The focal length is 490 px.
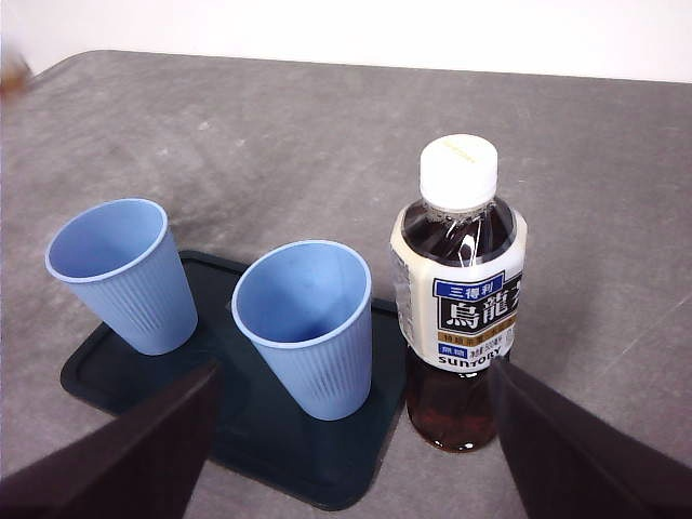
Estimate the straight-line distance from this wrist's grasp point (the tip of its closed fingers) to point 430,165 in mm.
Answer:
99

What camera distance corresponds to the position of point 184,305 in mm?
384

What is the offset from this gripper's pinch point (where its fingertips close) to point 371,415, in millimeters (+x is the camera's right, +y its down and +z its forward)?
(10, 79, 212)

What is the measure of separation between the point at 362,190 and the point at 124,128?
38.0 cm

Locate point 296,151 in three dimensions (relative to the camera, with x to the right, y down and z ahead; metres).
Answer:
(-0.070, -0.128, 0.586)

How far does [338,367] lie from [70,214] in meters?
0.427

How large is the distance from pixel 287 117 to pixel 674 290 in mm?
478

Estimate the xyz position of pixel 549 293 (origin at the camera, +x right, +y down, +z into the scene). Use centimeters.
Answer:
(15.7, 2.9, 39.4)

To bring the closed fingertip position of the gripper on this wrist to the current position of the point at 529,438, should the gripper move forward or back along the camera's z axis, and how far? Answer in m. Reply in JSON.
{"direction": "back", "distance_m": 0.025}

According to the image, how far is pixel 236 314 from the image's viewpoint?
275mm

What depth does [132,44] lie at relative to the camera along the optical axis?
0.863m

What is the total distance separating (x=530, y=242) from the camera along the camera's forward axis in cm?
43.6

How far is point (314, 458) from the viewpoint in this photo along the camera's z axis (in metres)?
0.320

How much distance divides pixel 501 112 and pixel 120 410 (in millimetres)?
504

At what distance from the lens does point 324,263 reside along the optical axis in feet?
1.049

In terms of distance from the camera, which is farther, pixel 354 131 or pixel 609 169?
pixel 354 131

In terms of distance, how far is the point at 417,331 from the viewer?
23.9 cm

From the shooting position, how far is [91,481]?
0.235 feet

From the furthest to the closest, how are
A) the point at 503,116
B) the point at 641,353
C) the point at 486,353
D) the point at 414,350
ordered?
the point at 503,116
the point at 641,353
the point at 414,350
the point at 486,353

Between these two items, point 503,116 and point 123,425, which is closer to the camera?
point 123,425

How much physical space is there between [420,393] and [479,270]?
0.385 feet

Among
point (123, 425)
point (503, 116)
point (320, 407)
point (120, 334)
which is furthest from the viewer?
point (503, 116)

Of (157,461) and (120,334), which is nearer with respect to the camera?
(157,461)

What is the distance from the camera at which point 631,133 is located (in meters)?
0.526

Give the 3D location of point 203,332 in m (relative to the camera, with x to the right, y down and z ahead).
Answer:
(-0.125, 0.062, 0.406)

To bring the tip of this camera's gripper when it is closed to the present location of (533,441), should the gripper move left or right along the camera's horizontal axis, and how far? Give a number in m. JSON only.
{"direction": "right", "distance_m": 0.034}

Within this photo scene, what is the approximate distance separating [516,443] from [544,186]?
426mm
